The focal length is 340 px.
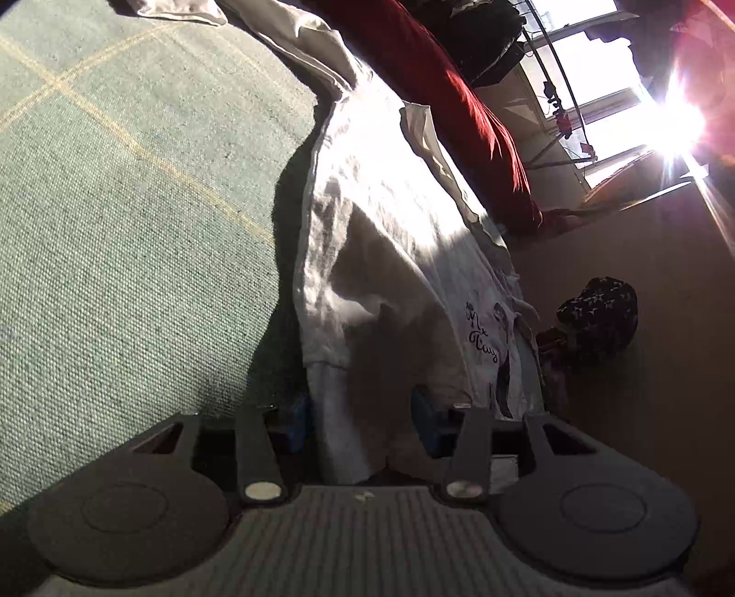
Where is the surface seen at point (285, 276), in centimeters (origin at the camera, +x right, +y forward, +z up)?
(-3.9, 16.5, 1.6)

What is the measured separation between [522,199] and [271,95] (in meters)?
0.930

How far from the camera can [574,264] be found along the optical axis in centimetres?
172.6

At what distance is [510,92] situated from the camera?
214.2cm

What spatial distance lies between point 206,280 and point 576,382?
1.738 metres

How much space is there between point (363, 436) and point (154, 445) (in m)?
0.097

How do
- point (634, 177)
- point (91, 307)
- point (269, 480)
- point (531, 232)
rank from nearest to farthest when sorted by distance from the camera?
point (269, 480) → point (91, 307) → point (531, 232) → point (634, 177)

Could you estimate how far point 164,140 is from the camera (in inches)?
4.93

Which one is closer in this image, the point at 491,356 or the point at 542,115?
the point at 491,356

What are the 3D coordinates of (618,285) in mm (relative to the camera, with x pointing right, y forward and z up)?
(1078, 1158, 103)

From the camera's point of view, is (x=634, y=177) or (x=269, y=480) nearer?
(x=269, y=480)

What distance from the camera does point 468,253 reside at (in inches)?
17.70

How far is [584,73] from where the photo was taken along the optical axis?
187.7 centimetres

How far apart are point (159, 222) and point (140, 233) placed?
0.011 m

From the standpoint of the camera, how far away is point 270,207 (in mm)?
172

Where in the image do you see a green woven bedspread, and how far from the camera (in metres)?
(137, 229), 0.106 metres

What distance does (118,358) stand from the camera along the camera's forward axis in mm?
89

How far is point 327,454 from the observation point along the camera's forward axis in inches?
4.94
